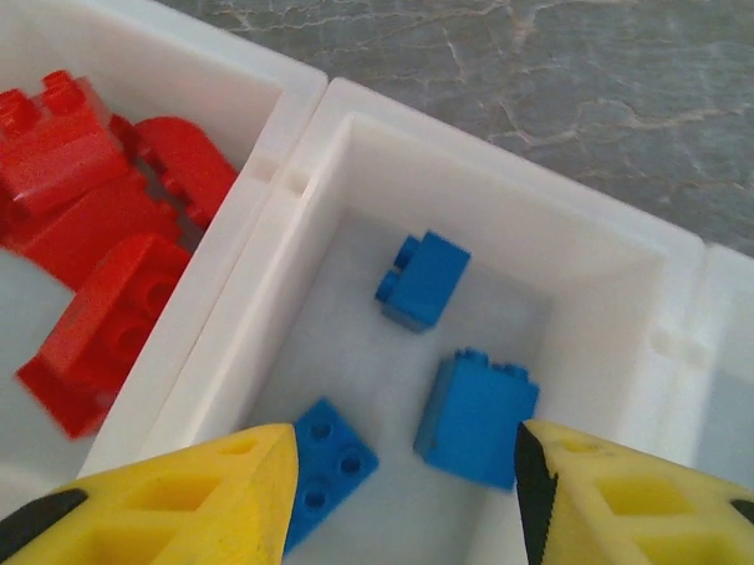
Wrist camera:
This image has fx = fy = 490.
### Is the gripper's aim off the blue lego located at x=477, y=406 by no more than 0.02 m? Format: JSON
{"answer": false}

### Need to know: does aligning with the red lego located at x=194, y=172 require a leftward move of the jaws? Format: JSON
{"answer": true}

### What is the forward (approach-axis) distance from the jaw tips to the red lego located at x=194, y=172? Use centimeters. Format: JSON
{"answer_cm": 10.3}

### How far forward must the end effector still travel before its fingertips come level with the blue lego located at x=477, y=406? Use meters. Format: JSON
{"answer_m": 0.063}

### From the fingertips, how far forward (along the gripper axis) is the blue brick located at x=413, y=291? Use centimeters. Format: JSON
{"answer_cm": 8.6}

